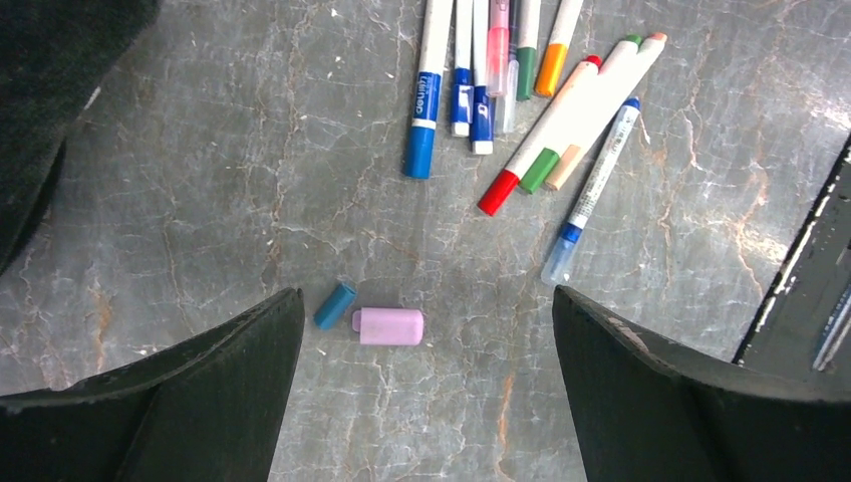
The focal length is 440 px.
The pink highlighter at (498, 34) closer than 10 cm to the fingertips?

No

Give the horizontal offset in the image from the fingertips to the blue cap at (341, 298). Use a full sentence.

The off-center distance of the blue cap at (341, 298) from the gripper centerline is 5.4 cm left.

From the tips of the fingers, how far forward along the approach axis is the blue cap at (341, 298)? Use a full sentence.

The approach-axis offset between the TCP and the blue cap at (341, 298) is 6.5 cm.

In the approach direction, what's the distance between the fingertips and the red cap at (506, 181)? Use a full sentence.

The along-axis distance from the fingertips to the red cap at (506, 181) works out to 12.6 cm.

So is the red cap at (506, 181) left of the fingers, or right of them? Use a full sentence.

To bring the tool in line with the red cap at (506, 181), nudge it right.

